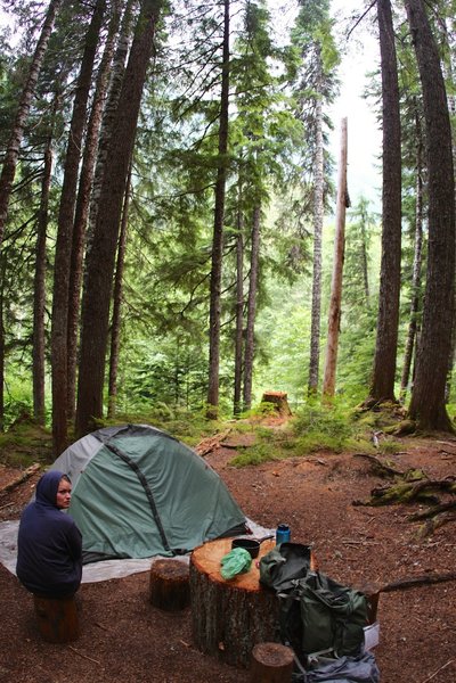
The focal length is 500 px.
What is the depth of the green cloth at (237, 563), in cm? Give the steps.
Endpoints: (233, 548), (233, 579)
Actual span ≈ 26.1 cm
Apparent span = 579 - 548 = 31 px
Depth = focal length × actual span / apparent span = 500 × 26.1 / 31 = 421.0 cm
